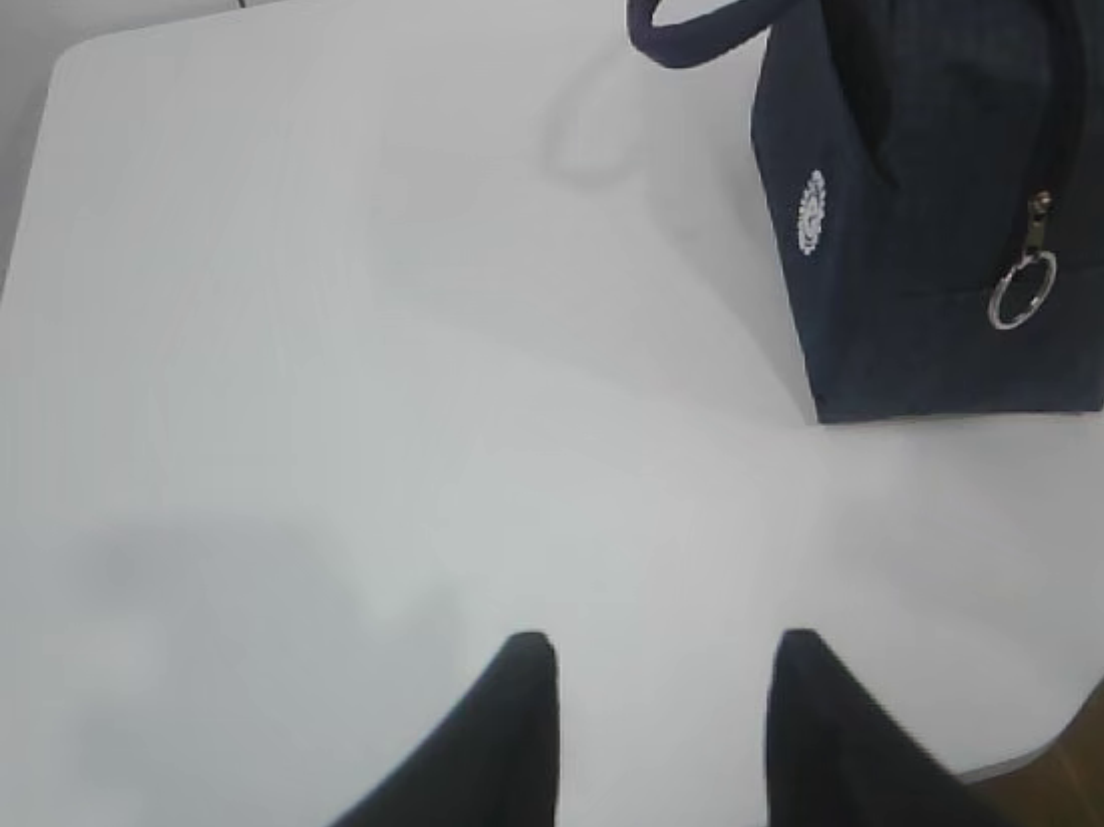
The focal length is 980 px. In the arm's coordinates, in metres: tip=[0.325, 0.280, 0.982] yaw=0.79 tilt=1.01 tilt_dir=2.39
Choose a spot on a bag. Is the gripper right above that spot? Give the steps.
Bag: at (966, 151)
Where the gripper would land: below the image
Error right in the image ≈ 0.093 m
Error up in the image ≈ 0.215 m
Image right, in the arm's axes = (cos(yaw), sin(yaw)) = (cos(0.79), sin(0.79)) = (0.704, 0.710)
Image up, in the arm's axes = (-sin(yaw), cos(yaw)) = (-0.710, 0.704)
Move = error right · image right + error up · image up = 0.093 · (0.704, 0.710) + 0.215 · (-0.710, 0.704) = (-0.087, 0.217) m
New position = tip + move = (0.325, 0.280) + (-0.087, 0.217) = (0.238, 0.497) m
Distance to move = √((-0.087)² + 0.217²) = 0.234 m
Lined up (within 0.02 m)? 0.234 ≥ 0.02, so no
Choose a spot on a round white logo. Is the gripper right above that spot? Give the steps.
Round white logo: at (813, 197)
Where the gripper would land: below the image
Error right in the image ≈ 0.059 m
Error up in the image ≈ 0.283 m
Image right, in the arm's axes = (cos(yaw), sin(yaw)) = (cos(0.79), sin(0.79)) = (0.704, 0.710)
Image up, in the arm's axes = (-sin(yaw), cos(yaw)) = (-0.710, 0.704)
Move = error right · image right + error up · image up = 0.059 · (0.704, 0.710) + 0.283 · (-0.710, 0.704) = (-0.159, 0.241) m
New position = tip + move = (0.325, 0.280) + (-0.159, 0.241) = (0.166, 0.521) m
Distance to move = √((-0.159)² + 0.241²) = 0.289 m
Lined up (within 0.02 m)? 0.289 ≥ 0.02, so no
